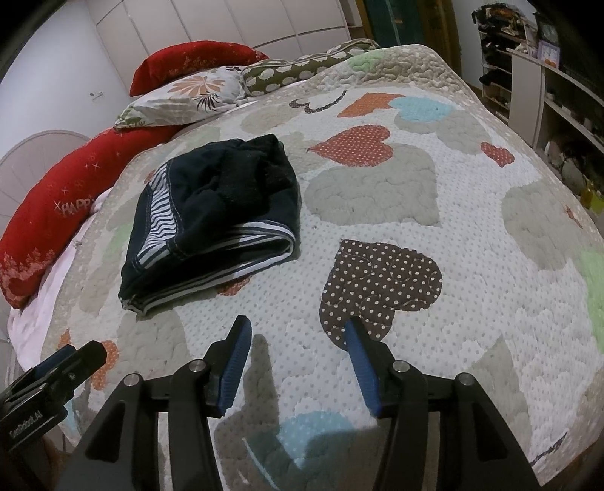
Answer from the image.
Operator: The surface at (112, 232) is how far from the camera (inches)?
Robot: ~12.4 inches
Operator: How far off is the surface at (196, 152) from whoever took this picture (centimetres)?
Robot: ~17.2 centimetres
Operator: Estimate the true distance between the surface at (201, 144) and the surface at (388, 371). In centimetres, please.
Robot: ~46.7 centimetres
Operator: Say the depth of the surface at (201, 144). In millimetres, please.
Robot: ~386 millimetres
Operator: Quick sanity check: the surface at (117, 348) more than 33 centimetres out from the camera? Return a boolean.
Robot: false
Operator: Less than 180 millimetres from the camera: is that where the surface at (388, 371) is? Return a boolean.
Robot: true
